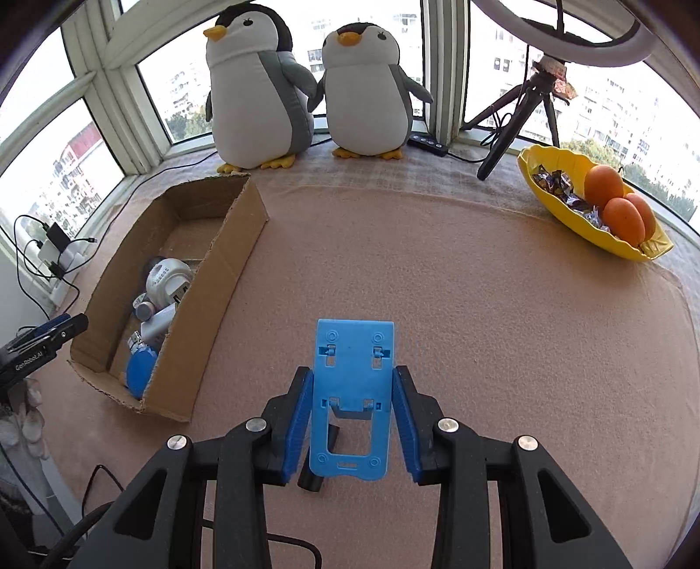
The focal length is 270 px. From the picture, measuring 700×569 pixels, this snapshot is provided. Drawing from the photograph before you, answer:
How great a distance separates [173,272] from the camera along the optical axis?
210 millimetres

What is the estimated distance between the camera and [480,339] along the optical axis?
0.670ft

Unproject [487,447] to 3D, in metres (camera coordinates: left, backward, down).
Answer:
(-0.042, -0.068, 0.044)

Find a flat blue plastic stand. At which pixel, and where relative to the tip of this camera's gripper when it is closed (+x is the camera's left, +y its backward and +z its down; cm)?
[350, 394], offset (0.2, 1.0, 0.5)

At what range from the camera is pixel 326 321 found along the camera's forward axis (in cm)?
12.8

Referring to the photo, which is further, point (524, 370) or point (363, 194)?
point (363, 194)

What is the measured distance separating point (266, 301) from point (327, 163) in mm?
245

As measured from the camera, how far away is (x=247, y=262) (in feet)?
0.898

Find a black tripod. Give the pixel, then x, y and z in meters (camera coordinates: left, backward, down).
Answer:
(531, 110), at (-0.231, -0.220, -0.249)

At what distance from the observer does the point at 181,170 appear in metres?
0.453

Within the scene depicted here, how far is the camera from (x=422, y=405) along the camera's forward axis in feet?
0.290

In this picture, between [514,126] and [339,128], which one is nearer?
[514,126]

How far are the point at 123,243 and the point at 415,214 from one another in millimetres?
359

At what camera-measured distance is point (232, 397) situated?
20.1 centimetres

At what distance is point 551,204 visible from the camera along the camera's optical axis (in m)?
0.229

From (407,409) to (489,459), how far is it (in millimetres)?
34

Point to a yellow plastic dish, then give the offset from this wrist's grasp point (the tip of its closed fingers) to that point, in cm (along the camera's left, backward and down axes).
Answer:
(551, 197), offset (-21.7, -9.0, -15.3)

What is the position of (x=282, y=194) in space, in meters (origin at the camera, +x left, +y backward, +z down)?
(0.091, -0.331, -0.147)

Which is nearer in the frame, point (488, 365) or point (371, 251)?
point (488, 365)

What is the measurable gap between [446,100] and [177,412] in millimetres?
493
